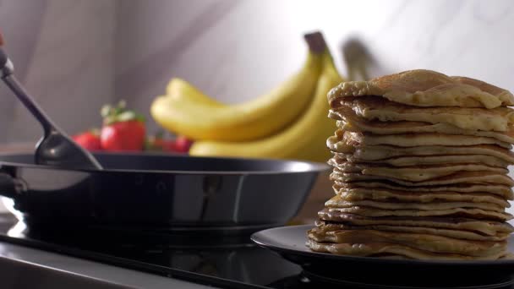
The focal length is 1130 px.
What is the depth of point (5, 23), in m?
1.305
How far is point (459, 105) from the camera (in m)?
0.623
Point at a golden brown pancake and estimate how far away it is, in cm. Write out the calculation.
Position in the image: (411, 241)
Edges: (308, 232), (505, 249)
Apparent size = √((505 − 308)² + (249 − 232)²) = 198 px
True size ≈ 10.9 cm
Distance from the camera = focal length × true size / apparent size = 1130 × 10.9 / 198 = 62.2 cm
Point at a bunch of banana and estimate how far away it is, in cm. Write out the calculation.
Position in the image: (258, 117)
Edges: (158, 122), (327, 104)
Apparent size = √((327 − 158)² + (122 − 104)²) = 170 px
True size ≈ 16.4 cm
Distance from the camera = focal length × true size / apparent size = 1130 × 16.4 / 170 = 109.0 cm
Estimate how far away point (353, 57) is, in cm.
107.7
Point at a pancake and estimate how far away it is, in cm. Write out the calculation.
Position in the image: (395, 251)
Edges: (305, 244), (505, 256)
Apparent size = √((505 − 305)² + (256 − 244)²) = 200 px
True size ≈ 11.0 cm
Distance from the camera = focal length × true size / apparent size = 1130 × 11.0 / 200 = 62.1 cm
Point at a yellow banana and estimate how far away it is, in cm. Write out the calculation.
Position in the image: (247, 112)
Edges: (162, 126), (316, 82)
Apparent size = √((316 − 162)² + (126 − 82)²) = 160 px
True size ≈ 15.6 cm
Distance from the camera = focal length × true size / apparent size = 1130 × 15.6 / 160 = 110.2 cm
